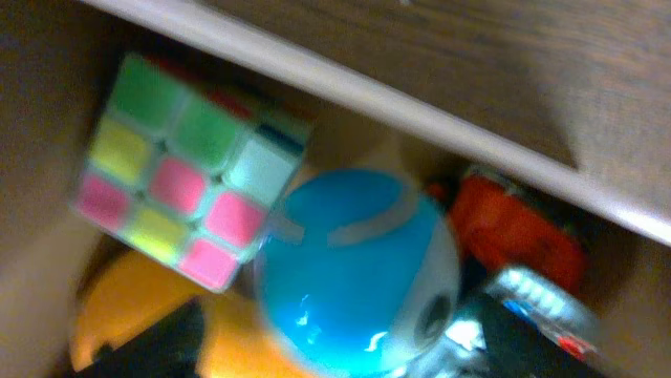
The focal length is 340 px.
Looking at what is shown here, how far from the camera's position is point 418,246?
91mm

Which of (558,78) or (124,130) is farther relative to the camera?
(558,78)

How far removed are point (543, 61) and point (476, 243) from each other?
8.2cm

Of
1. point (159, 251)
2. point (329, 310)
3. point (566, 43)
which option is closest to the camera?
point (329, 310)

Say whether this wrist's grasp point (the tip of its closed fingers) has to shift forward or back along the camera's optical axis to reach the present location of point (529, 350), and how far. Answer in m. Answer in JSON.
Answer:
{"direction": "back", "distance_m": 0.030}

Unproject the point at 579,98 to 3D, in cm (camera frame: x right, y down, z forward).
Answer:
(10.5, -3.8, 14.3)

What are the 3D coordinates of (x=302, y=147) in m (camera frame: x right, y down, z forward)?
(-0.010, -0.013, 0.109)

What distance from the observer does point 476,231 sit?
12.4cm

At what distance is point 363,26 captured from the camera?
139mm

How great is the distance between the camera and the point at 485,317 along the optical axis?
8.2 centimetres

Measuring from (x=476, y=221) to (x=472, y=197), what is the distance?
1.0cm

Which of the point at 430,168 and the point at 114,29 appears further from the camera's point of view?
the point at 430,168

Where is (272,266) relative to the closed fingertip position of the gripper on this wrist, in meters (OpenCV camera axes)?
(-0.017, -0.013, 0.000)

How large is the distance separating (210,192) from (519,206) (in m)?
0.11

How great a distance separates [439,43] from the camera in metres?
0.14

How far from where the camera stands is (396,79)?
145 mm

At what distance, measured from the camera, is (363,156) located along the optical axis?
156 millimetres

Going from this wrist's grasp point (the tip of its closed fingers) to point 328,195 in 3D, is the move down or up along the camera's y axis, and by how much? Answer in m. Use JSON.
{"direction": "up", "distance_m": 0.033}

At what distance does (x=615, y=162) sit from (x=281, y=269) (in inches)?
6.11

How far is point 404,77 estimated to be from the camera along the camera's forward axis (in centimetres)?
14.5

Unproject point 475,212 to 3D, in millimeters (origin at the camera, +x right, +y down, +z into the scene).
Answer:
(54, 9, 128)

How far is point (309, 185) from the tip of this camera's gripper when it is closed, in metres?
0.04

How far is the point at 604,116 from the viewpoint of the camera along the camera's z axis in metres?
0.14

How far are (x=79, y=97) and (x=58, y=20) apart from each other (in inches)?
0.82

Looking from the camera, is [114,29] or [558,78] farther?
[558,78]

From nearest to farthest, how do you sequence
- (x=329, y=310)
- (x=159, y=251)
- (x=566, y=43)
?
1. (x=329, y=310)
2. (x=159, y=251)
3. (x=566, y=43)

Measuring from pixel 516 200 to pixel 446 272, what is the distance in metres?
0.06
